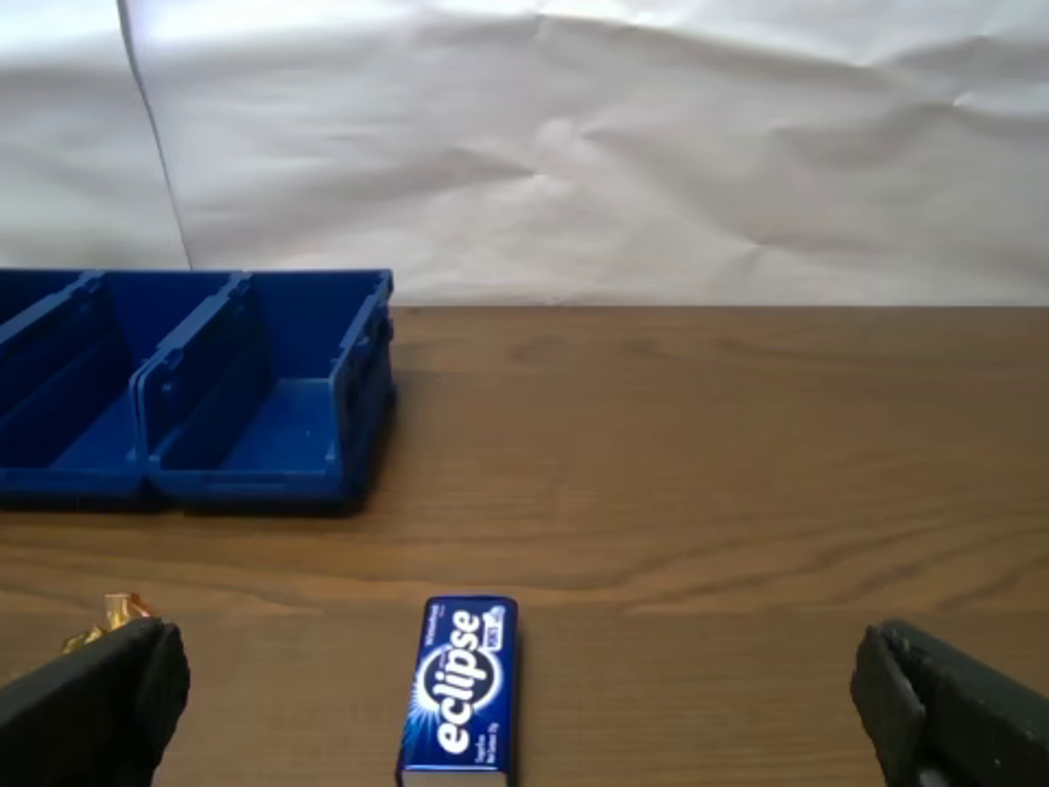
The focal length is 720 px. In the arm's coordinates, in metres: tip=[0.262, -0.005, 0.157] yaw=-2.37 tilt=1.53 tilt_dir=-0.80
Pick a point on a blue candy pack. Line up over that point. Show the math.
Blue candy pack: at (457, 735)
Where the gripper would land: below the picture
Gap right in the picture ≈ -0.028 m
Gap up in the picture ≈ 0.080 m
Picture right, in the arm's axes = (cos(yaw), sin(yaw)) = (cos(-2.37), sin(-2.37)) = (-0.717, -0.697)
Picture up, in the arm's axes = (-sin(yaw), cos(yaw)) = (0.697, -0.717)
Move = gap right × picture right + gap up × picture up = -0.028 × (-0.717, -0.697) + 0.080 × (0.697, -0.717) = (0.076, -0.038) m
New position = tip + move = (0.262, -0.005) + (0.076, -0.038) = (0.338, -0.043) m
Distance to move = √(0.076² + (-0.038)²) = 0.085 m
Lined up to begin with (within 0.02 m)? 0.085 ≥ 0.02, so no
